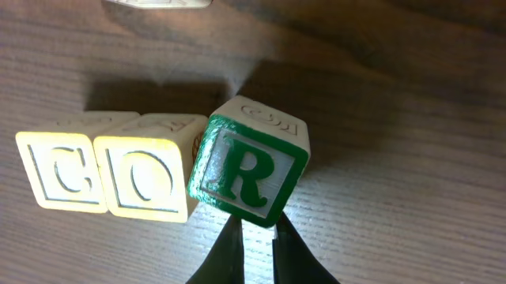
How far sideways, vertically and forward or back is the cube located at (146, 150) from the tool tip in cm? Leave out the unit. Use signs: + is left and up and forward.
Answer: [3.2, 3.5, -0.1]
Give the distance from the end effector fingertips to the block located at (254, 154). (Unit: cm) Leave out the unit.
Answer: 3.8
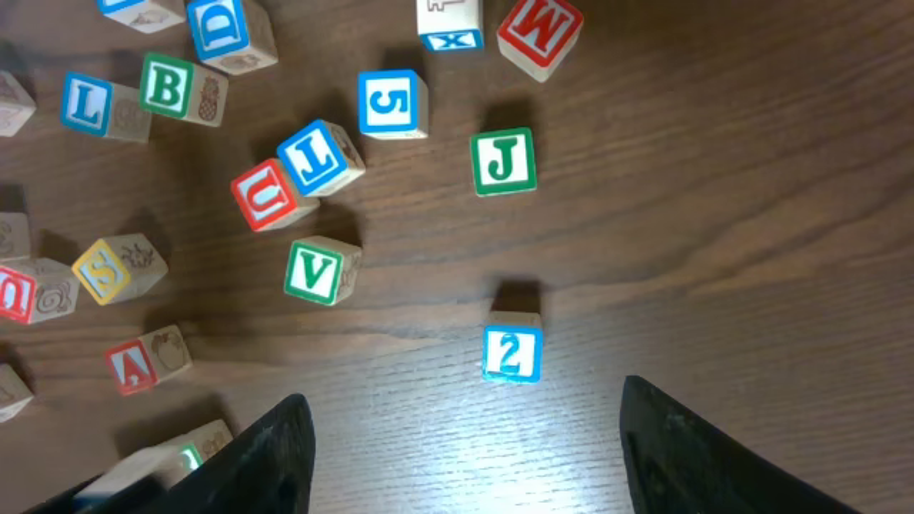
Give the distance from the end effector fingertips to the block located at (119, 269). (Unit: cm) Leave out the unit.
Answer: 25.9
